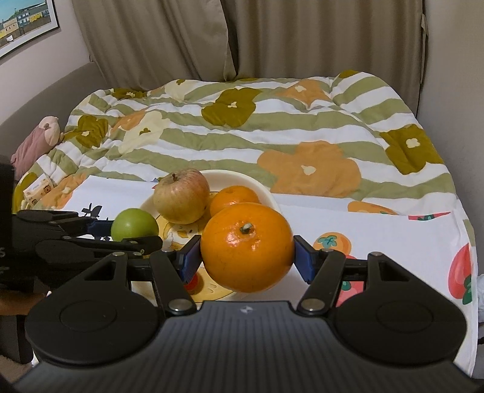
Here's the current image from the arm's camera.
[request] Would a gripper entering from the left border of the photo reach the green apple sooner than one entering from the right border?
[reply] yes
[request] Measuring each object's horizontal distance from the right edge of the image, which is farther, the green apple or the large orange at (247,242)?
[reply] the green apple
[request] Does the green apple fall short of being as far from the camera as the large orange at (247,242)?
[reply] no
